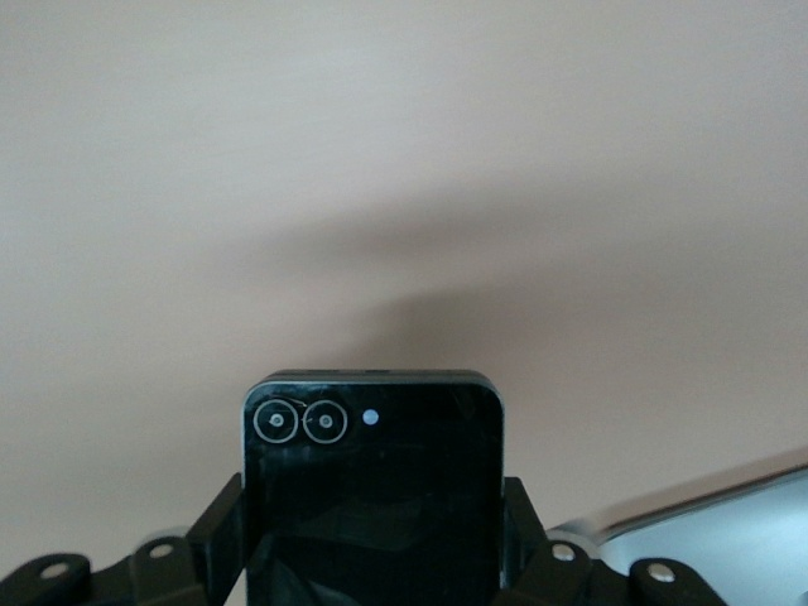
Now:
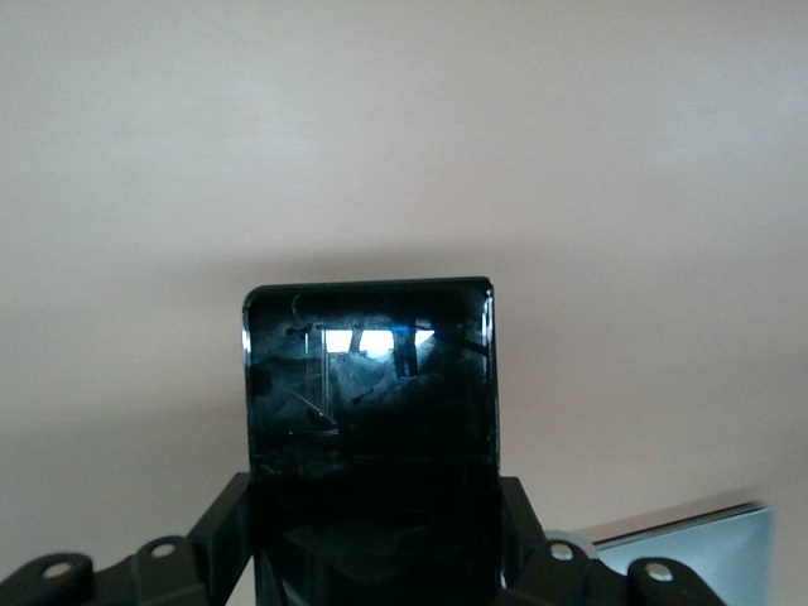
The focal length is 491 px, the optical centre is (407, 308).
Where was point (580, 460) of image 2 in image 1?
[726, 391]
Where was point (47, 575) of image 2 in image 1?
on the gripper
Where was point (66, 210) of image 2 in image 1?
[104, 184]
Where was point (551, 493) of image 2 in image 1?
[692, 433]
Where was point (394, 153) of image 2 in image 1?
[451, 46]
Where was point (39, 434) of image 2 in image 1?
[129, 425]
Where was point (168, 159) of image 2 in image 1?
[196, 106]
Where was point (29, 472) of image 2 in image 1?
[129, 463]
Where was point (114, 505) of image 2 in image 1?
[214, 489]
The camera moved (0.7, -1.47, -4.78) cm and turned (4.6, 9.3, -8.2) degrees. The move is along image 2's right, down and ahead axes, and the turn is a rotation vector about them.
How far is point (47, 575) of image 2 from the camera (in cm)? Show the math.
Match in image 1: it moves with the camera, so can't triangulate
Depth by eye ≈ 9.9 cm
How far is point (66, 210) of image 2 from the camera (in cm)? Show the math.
Match in image 1: (104, 184)
Lens distortion: small
Without the rotation = (104, 184) rotated by (-4.6, -9.3, 8.2) degrees = (11, 161)
Disparity in x = 11 − 66 = -55 px
Pixels from centre = 11 − 407 = -396 px
Depth = (focal length × move right − pixels from centre × move ahead) ÷ disparity = (491 × 0.7 − (-396) × (-4.78)) ÷ (-55) = (343.7 − 1892.88) ÷ (-55) = -1549.18 ÷ (-55) = 28.2 cm
